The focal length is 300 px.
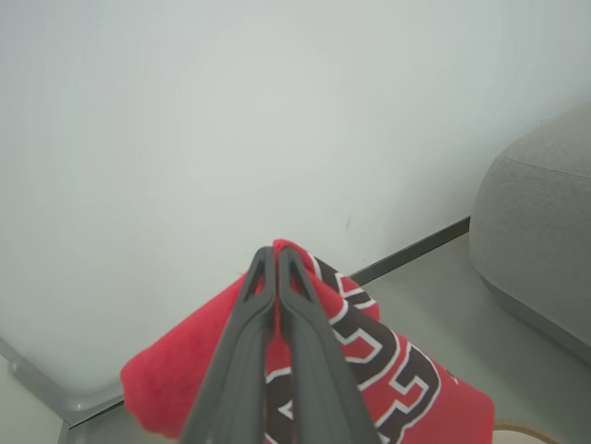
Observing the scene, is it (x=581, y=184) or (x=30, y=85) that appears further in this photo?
(x=30, y=85)

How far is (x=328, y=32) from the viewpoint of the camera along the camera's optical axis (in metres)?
0.532

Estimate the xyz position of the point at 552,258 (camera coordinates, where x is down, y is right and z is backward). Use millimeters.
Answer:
(50, 351, -406)

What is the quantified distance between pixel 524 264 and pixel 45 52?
0.784m

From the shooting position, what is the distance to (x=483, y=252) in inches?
20.85

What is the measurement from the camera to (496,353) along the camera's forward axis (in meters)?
0.546

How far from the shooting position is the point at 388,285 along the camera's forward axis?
30.34 inches

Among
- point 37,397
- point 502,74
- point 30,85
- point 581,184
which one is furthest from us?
point 502,74

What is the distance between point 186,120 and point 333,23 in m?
0.307

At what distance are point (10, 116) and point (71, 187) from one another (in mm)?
134

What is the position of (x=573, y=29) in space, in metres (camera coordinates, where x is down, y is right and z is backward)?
(-0.449, 0.647, -0.689)

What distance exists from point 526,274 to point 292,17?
21.89 inches

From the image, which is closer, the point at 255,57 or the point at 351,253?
the point at 255,57

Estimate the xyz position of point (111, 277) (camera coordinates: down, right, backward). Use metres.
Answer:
(0.111, -0.367, -0.570)

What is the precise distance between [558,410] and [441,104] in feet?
1.965

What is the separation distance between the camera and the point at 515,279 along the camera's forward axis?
0.479 meters

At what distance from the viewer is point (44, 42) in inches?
16.24

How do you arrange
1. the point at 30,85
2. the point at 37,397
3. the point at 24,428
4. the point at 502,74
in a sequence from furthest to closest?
the point at 502,74
the point at 37,397
the point at 24,428
the point at 30,85

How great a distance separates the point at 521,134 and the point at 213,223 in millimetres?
798

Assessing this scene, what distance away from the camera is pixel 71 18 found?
0.412m

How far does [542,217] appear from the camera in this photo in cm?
40.7

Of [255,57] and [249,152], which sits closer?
[255,57]

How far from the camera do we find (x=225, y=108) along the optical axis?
528 mm
